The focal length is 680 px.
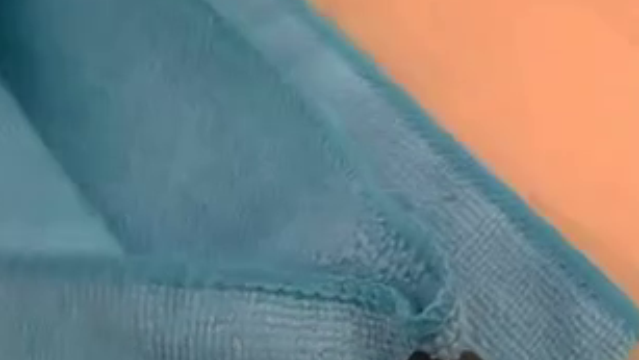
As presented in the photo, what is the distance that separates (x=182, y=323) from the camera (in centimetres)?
15.7

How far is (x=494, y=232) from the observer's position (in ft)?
0.491

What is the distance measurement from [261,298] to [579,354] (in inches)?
2.80

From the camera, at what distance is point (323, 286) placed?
0.149 meters

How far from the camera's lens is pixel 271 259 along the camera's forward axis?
0.518 ft

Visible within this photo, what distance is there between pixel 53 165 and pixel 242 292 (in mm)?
70

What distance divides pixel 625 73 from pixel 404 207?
6.5cm

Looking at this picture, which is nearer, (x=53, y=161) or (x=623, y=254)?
(x=623, y=254)

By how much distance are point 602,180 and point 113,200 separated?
0.122m

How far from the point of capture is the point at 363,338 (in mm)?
140

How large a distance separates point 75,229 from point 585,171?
12.8cm

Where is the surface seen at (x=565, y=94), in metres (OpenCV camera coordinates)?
(0.061, -0.021, 0.164)

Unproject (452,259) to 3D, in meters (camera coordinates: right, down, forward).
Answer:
(0.030, 0.018, 0.148)

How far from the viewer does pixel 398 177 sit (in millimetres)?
159

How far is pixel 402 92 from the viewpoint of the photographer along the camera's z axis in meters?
0.171

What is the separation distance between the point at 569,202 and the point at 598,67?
3.7cm

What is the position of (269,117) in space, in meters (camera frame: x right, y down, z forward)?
(-0.012, -0.015, 0.173)

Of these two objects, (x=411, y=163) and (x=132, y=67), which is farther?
(x=132, y=67)

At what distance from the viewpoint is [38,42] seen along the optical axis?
8.02 inches

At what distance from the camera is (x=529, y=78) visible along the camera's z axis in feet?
0.552

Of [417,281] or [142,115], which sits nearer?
[417,281]
